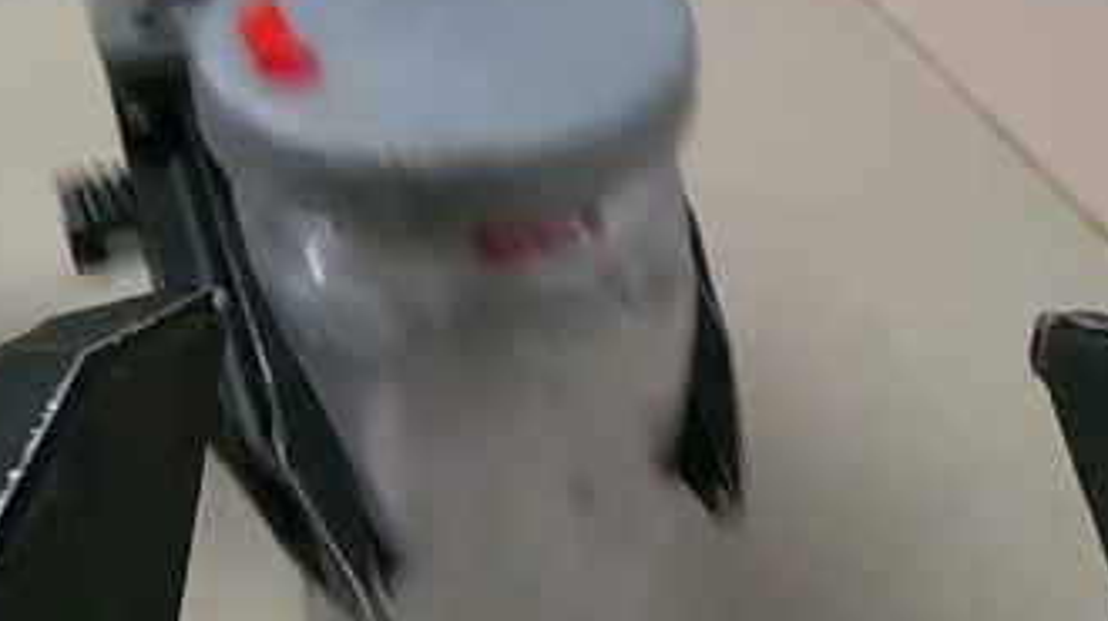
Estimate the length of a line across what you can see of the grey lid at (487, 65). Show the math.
True size ≈ 4.5 cm
Edges: (193, 65), (693, 65)
Size in pixels = 693 − 193 = 500 px
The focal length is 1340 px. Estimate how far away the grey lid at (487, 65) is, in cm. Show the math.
Distance = focal length × true size / size in pixels = 1340 × 4.5 / 500 = 12.1 cm
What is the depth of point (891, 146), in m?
0.454
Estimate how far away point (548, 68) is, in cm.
11.8
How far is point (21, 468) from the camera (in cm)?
6.8
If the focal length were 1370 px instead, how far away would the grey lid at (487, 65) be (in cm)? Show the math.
Distance = focal length × true size / size in pixels = 1370 × 4.5 / 500 = 12.3 cm
